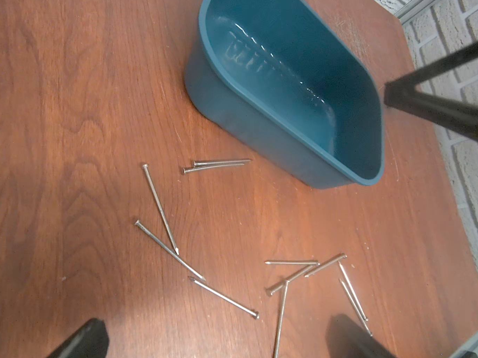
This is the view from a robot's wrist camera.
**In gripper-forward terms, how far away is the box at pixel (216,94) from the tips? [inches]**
~5.9 in

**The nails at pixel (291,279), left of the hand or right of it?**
right

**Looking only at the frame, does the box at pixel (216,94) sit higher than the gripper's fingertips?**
yes

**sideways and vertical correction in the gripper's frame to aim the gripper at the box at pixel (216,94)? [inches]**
left: 0.1 in; up: 2.5 in

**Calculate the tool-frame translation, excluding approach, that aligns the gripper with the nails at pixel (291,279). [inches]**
right: 2.9 in; down: 4.0 in

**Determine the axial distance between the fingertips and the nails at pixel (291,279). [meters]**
~0.116 m

